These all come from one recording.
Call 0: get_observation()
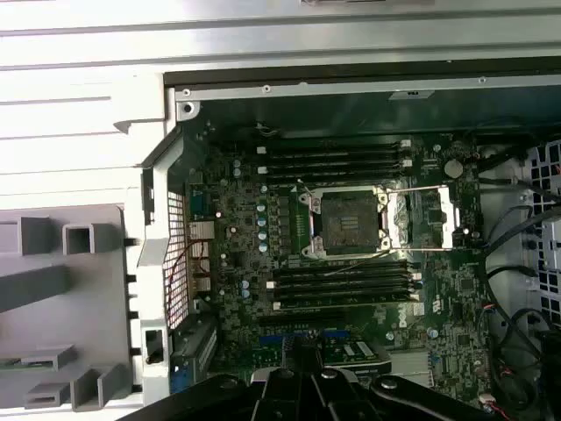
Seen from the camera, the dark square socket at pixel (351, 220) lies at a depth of 14.2 inches.
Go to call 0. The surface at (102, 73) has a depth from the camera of 15.1 inches.
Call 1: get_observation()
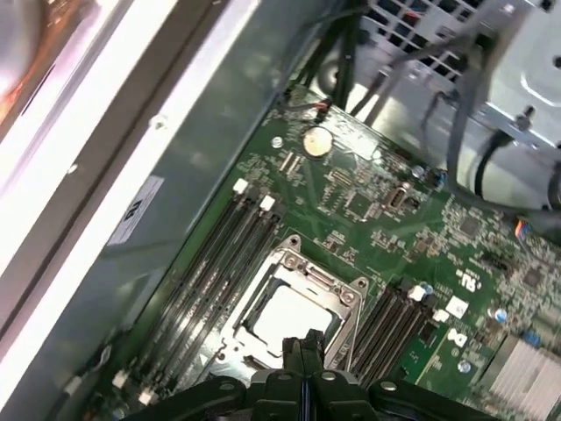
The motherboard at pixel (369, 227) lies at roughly 9.7 inches from the camera.
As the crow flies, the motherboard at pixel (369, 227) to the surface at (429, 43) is 5.1 inches.
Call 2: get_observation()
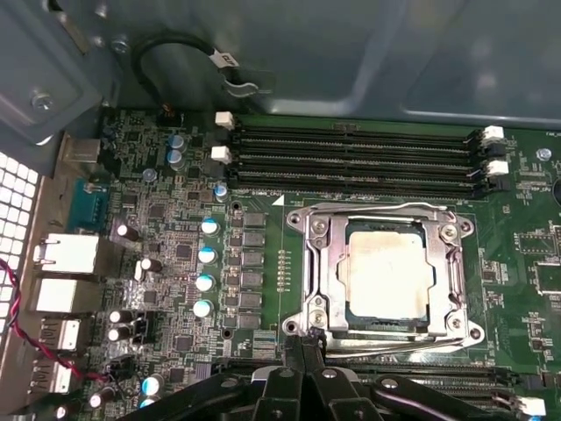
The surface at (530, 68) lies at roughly 6.4 inches from the camera.
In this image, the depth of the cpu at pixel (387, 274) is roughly 7.0 inches.
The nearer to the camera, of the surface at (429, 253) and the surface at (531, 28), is the surface at (531, 28).
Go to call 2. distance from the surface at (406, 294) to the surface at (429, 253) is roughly 1.0 inches
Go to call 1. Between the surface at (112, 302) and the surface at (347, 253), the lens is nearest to the surface at (112, 302).
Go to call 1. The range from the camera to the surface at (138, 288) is 8.3 inches.
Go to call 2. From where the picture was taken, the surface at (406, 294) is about 6.9 inches away.
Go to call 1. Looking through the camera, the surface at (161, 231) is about 7.1 inches away.
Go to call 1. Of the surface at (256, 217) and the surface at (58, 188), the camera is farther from the surface at (256, 217).
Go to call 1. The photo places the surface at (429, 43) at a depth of 9.1 inches.
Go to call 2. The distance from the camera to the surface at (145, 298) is 7.0 inches.
